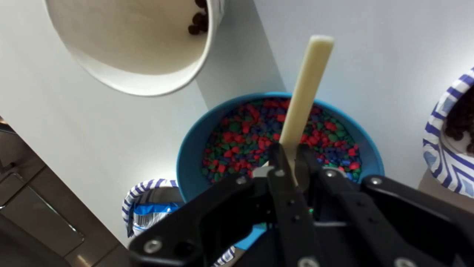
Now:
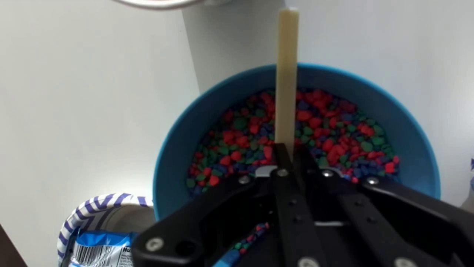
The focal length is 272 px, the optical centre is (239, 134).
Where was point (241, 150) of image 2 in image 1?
[239, 145]
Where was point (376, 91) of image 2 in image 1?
[326, 106]
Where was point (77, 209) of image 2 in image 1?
[130, 191]
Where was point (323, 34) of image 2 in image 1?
[296, 42]
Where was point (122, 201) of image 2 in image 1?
[160, 185]
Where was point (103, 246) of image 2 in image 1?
[153, 213]
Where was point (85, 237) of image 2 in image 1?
[140, 209]
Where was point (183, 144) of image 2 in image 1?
[194, 147]
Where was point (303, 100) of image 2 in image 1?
[280, 107]
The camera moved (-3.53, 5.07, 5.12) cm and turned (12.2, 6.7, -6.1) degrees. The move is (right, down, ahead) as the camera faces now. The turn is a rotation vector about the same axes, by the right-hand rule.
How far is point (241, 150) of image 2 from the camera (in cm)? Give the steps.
Same point in image 1: (239, 145)
Lens distortion: small
Without the rotation = (239, 145) rotated by (-12.2, -6.7, 6.1) degrees = (202, 203)
Disparity in y = 203 - 150 = 53 px
Pixels from centre = 203 - 134 = 69 px
Depth = (focal length × move down - pixels from centre × move ahead) / disparity = (272 × 5.07 - 69 × 5.12) / 53 = (1379.04 - 353.28) / 53 = 1025.76 / 53 = 19.4 cm
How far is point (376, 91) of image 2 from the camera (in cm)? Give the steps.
Same point in image 1: (326, 106)
Lens distortion: small
Without the rotation = (326, 106) rotated by (-12.2, -6.7, 6.1) degrees = (292, 172)
Disparity in x = 292 - 376 = -84 px
Pixels from centre = 292 - 239 = 53 px
Depth = (focal length × move right - pixels from centre × move ahead) / disparity = (272 × (-3.53) - 53 × 5.12) / (-84) = (-960.16 - 271.36) / (-84) = -1231.52 / (-84) = 14.7 cm
